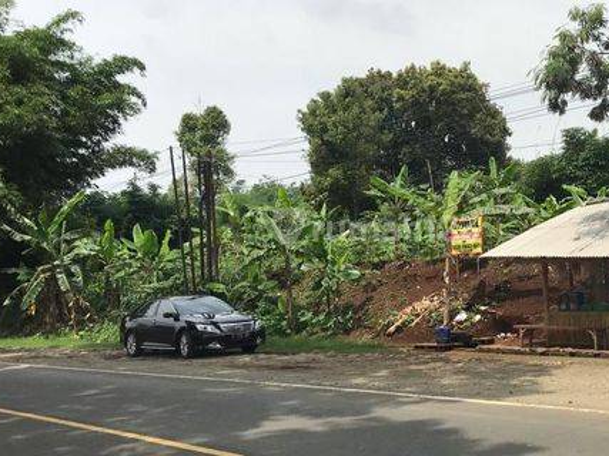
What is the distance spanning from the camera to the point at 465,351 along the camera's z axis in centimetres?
1809

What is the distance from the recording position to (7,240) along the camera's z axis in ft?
111

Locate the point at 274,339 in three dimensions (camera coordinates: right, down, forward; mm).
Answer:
(-805, 3065, 22343)

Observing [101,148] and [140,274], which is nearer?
[140,274]

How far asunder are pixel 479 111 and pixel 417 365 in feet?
117

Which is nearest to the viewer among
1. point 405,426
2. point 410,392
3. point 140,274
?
point 405,426

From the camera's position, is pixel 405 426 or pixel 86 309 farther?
pixel 86 309

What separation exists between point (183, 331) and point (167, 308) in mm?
1071

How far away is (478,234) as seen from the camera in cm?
1828

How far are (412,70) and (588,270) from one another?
33752 mm

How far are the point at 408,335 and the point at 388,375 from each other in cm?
641

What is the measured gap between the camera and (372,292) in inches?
942

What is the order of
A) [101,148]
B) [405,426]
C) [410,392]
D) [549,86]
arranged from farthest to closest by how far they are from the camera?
1. [101,148]
2. [549,86]
3. [410,392]
4. [405,426]

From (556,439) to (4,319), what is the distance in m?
29.9

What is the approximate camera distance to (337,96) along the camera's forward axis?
158ft

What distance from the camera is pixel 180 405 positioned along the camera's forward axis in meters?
11.0

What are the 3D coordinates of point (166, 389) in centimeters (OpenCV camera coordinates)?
(-215, 253, 1291)

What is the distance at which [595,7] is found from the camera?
16152 mm

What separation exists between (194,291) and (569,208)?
11840mm

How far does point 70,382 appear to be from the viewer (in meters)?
14.7

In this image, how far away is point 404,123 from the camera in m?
49.8

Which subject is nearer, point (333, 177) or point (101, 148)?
point (101, 148)

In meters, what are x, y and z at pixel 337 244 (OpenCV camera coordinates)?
(0.97, 0.48, 23.74)
